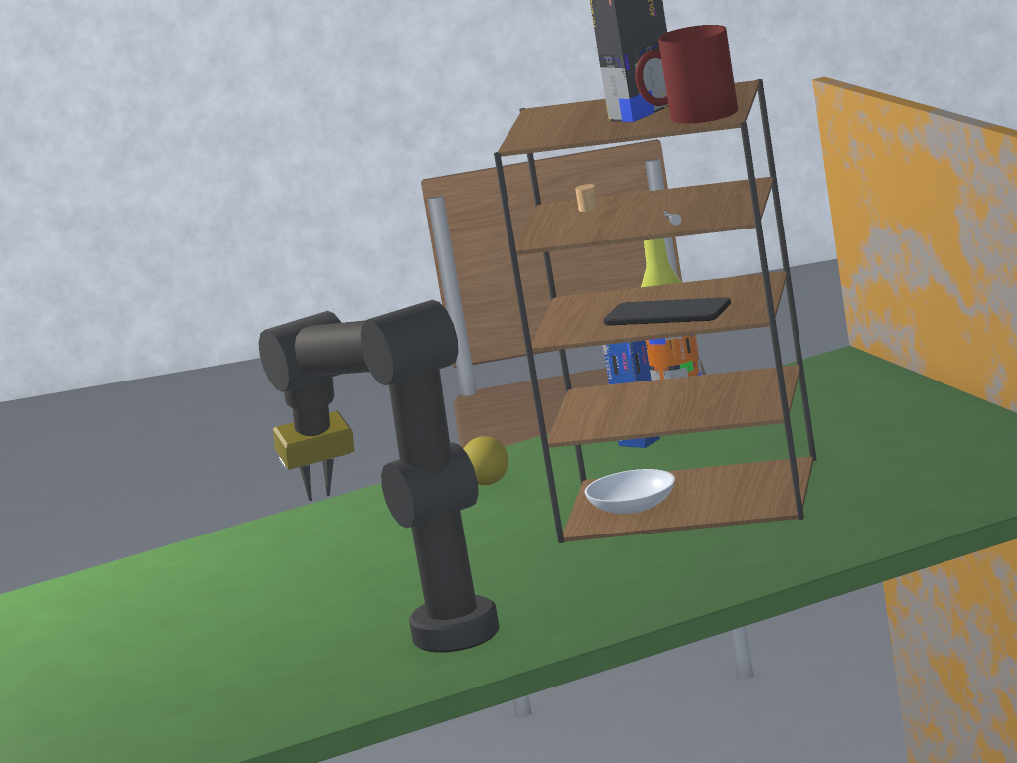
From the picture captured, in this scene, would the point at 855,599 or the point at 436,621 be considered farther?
the point at 855,599

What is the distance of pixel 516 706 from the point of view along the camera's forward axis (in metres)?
6.310

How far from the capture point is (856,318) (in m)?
5.463

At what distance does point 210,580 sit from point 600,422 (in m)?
0.561

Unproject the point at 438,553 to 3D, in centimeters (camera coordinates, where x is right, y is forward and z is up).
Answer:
(-8.5, 454.3, -20.9)

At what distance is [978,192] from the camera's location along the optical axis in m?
5.024

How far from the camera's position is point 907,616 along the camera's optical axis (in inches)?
219.31

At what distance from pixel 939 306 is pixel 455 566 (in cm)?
99.6

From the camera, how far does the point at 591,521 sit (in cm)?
491.8

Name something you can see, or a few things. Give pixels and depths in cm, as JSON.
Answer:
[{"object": "mug", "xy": [693, 75], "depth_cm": 468.0}, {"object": "cylinder", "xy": [586, 198], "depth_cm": 488.7}]

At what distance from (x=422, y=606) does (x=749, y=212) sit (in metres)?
0.657

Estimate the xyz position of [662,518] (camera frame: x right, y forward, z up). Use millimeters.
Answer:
(202, 4884, -178)

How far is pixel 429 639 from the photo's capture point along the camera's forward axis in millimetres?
4561

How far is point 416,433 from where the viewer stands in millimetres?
4494

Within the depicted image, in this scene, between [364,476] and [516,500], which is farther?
[364,476]

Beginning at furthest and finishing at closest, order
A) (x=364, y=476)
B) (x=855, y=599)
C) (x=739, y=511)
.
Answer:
1. (x=364, y=476)
2. (x=855, y=599)
3. (x=739, y=511)

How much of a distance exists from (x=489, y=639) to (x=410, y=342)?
39.7 centimetres

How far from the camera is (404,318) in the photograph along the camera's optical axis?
4.456 meters
